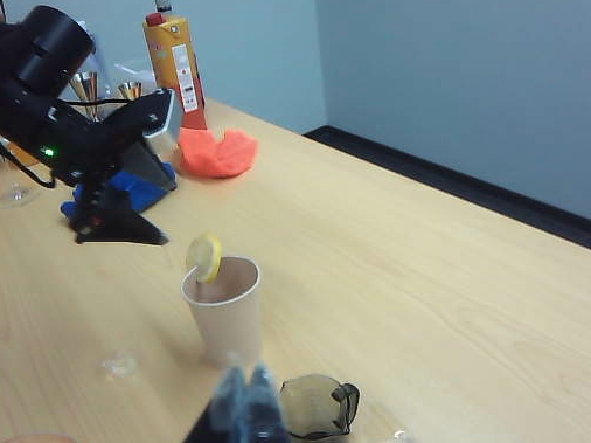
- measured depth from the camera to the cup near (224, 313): 485mm
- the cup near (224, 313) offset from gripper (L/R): 64mm left
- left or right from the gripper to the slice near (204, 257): Left
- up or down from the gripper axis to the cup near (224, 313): Down
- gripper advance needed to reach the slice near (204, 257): 342mm
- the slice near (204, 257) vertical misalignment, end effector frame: 270mm down
